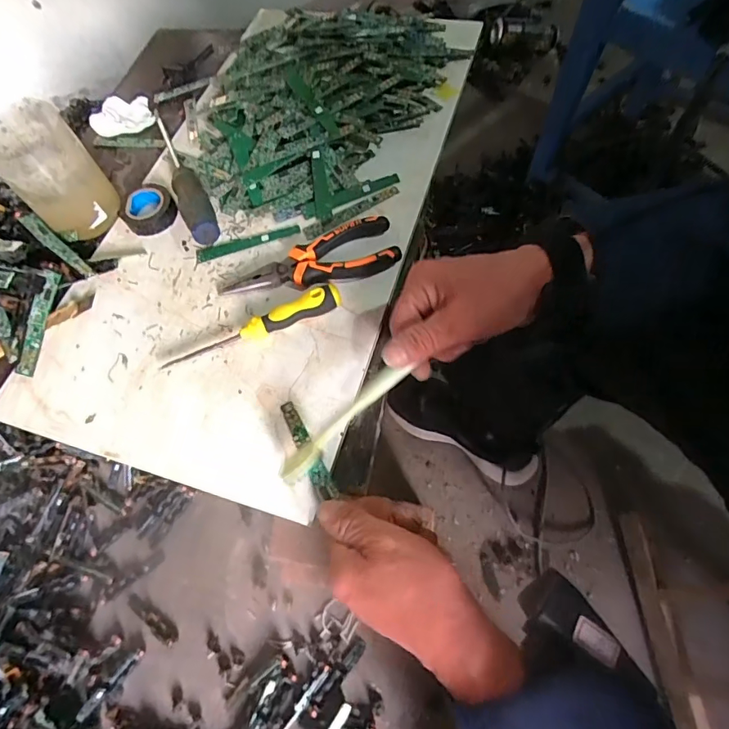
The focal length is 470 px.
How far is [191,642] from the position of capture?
27.50 inches

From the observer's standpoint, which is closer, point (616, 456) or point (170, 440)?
point (170, 440)

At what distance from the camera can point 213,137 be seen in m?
0.499

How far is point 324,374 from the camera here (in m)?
0.379

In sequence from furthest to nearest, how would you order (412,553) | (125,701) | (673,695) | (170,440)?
(125,701), (673,695), (170,440), (412,553)

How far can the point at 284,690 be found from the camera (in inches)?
25.79

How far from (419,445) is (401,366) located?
488mm

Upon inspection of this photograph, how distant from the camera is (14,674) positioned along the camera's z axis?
64.4 centimetres

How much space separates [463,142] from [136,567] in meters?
0.984

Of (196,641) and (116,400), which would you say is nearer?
(116,400)

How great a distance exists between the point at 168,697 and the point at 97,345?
0.550 m

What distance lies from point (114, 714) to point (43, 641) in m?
0.140

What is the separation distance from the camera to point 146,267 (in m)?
0.439

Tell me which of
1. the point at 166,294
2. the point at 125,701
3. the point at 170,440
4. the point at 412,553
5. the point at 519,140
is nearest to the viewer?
the point at 412,553

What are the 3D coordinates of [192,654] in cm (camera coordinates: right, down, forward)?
(-24.7, 41.6, 68.9)

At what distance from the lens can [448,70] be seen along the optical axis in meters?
0.502

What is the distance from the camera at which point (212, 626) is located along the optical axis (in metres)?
0.712

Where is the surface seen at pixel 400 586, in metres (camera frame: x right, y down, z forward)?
(0.019, 0.120, 0.260)

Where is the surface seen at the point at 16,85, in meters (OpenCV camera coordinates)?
(-0.774, -0.622, 1.022)

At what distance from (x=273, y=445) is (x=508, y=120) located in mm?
863

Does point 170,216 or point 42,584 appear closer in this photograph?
point 170,216

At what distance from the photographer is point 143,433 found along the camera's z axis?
368mm

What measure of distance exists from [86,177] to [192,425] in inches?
10.22
